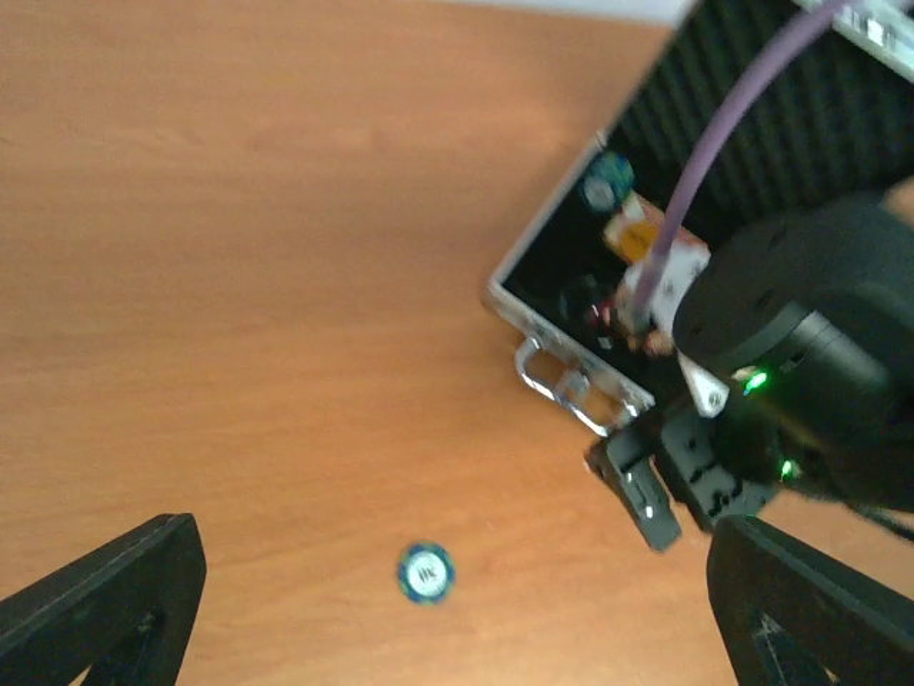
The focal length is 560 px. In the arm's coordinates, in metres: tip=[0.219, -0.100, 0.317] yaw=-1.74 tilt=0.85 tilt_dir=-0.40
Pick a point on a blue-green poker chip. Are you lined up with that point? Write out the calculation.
Blue-green poker chip: at (426, 568)
Where the gripper would land if it went straight down: (338, 568)
Error right in the image ≈ 0.061 m
Error up in the image ≈ 0.001 m
Image right, in the arm's axes = (cos(yaw), sin(yaw)) = (cos(-1.74), sin(-1.74)) = (-0.168, -0.986)
Image up, in the arm's axes = (-sin(yaw), cos(yaw)) = (0.986, -0.168)
Move = error right × image right + error up × image up = 0.061 × (-0.168, -0.986) + 0.001 × (0.986, -0.168) = (-0.009, -0.060) m
Target = tip + move = (0.219, -0.100) + (-0.009, -0.060) = (0.210, -0.160) m
Length of the move = √((-0.009)² + (-0.060)²) = 0.061 m
Lined up (within 0.02 m)? 0.061 ≥ 0.02, so no
